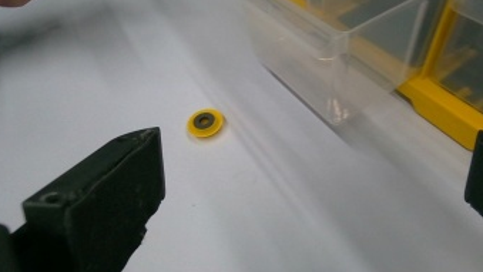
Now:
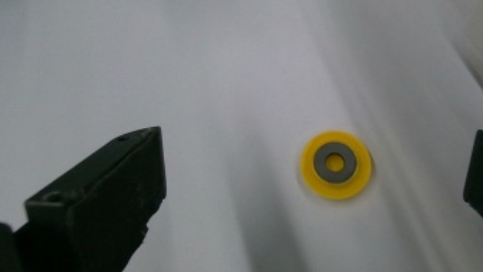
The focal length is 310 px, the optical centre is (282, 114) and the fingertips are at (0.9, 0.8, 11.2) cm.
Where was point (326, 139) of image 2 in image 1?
[199, 113]
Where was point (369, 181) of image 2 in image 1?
[222, 126]
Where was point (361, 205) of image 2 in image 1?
[220, 137]
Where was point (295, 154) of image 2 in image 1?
[184, 124]
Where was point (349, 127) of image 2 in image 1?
[211, 106]
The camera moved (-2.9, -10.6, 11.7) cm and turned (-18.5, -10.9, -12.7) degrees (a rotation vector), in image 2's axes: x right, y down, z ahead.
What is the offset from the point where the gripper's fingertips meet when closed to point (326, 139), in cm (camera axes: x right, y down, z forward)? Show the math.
Same point in image 1: (199, 113)
Lens distortion: small
With the camera's turn undone = (199, 113) rotated by (18.5, 10.9, 12.7) degrees = (270, -1)
Disparity in y = -1 - 139 = -140 px
Pixels from centre = -1 - 114 = -115 px
Depth = (focal length · move down - pixels from centre · move ahead) / disparity = (310 · (-10.6) - (-115) · 11.7) / (-140) = (-3286 - (-1345.5)) / (-140) = -1940.5 / (-140) = 13.9 cm
Right of the camera = (x - centre x) · depth / focal length = (326 - 282) · 13.9 / 310 = 2.0 cm
Down from the camera = (y - centre y) · depth / focal length = (139 - 114) · 13.9 / 310 = 1.1 cm
From the fingertips = (right, down, depth) - fingertips = (2.0, 1.1, 13.9) - (0.9, 0.8, 11.2) = (1.1, 0.3, 2.7) cm
Would the fingertips close on that exact spot? no
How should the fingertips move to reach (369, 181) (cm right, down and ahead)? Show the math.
Same point in image 1: (222, 126)
Lens distortion: small
With the camera's turn undone = (222, 126) rotated by (18.5, 10.9, 12.7) degrees = (291, 17)
Disparity in y = 17 - 181 = -164 px
Pixels from centre = 17 - 114 = -97 px
Depth = (focal length · move down - pixels from centre · move ahead) / disparity = (310 · (-10.6) - (-97) · 11.7) / (-164) = (-3286 - (-1134.9)) / (-164) = -2151.1 / (-164) = 13.1 cm
Right of the camera = (x - centre x) · depth / focal length = (369 - 282) · 13.1 / 310 = 3.7 cm
Down from the camera = (y - centre y) · depth / focal length = (181 - 114) · 13.1 / 310 = 2.8 cm
From the fingertips = (right, down, depth) - fingertips = (3.7, 2.8, 13.1) - (0.9, 0.8, 11.2) = (2.8, 2.0, 1.9) cm
Would the fingertips close on that exact spot? no
